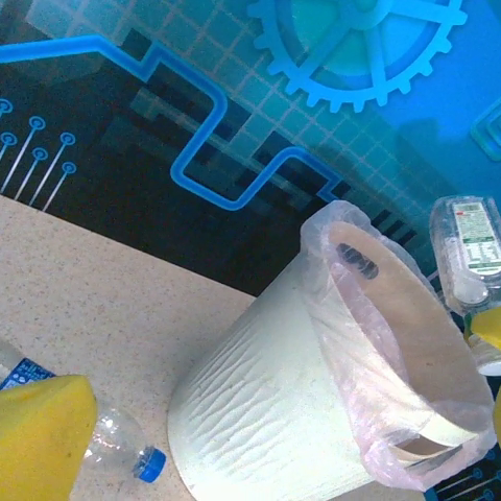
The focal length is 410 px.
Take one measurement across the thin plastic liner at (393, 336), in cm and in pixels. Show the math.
Physical span: about 28.5 cm
Edge pixels: (344, 201), (445, 478)
Span in the image = sqrt((445 - 344)^2 + (478 - 201)^2) = 295 px
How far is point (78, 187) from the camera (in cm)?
56.6
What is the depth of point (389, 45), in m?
0.53
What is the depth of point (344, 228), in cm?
47.9
